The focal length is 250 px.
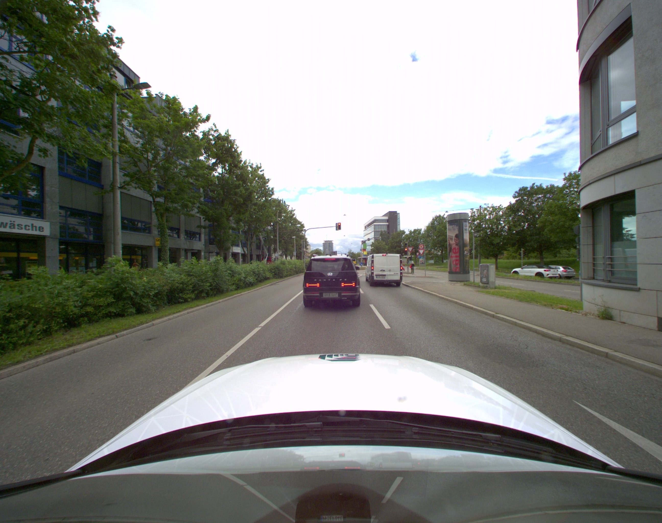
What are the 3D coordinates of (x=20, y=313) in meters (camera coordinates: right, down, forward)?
(-5.48, 0.92, 4.30)

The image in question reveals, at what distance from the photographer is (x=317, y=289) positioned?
7.51 metres

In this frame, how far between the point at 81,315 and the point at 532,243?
44917mm

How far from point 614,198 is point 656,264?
1.81m

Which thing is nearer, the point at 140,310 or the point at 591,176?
the point at 591,176

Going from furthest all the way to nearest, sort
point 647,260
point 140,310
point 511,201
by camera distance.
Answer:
point 511,201, point 140,310, point 647,260

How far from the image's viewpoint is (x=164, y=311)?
776cm

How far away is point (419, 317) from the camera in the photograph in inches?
259

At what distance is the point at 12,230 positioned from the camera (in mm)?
11617

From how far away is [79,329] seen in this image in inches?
211

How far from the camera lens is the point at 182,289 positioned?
30.1 ft

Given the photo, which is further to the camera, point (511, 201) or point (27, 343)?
point (511, 201)

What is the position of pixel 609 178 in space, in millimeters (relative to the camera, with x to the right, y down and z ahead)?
(6140, -1813, 5550)

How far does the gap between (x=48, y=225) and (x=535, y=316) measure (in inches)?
848

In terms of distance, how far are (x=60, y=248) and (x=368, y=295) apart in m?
17.2

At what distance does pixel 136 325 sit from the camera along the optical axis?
6.15 m

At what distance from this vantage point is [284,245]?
50702 millimetres

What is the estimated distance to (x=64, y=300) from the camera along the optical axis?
517 centimetres

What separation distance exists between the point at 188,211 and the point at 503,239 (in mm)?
41505

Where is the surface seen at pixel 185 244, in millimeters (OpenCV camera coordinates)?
(-15311, -1602, 25229)

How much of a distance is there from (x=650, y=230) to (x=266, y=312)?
894 centimetres

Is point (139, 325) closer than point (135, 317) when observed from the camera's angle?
Yes

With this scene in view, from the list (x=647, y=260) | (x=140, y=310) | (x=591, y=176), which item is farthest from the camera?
(x=140, y=310)
